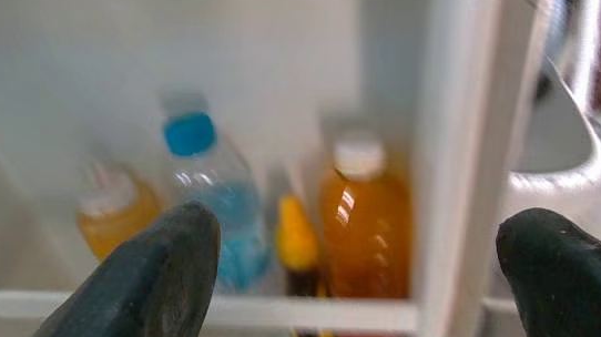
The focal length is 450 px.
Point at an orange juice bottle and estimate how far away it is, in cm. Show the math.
Position in the image: (118, 205)
Opposite edges: (79, 225), (138, 180)
Apparent span = √((138 - 79)² + (225 - 180)²) = 74 px
True span ≈ 4.8 cm
Distance from the camera = focal length · true span / apparent span = 450 · 4.8 / 74 = 29.2 cm
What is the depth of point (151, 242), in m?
0.074
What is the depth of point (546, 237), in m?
0.085
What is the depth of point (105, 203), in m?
0.305
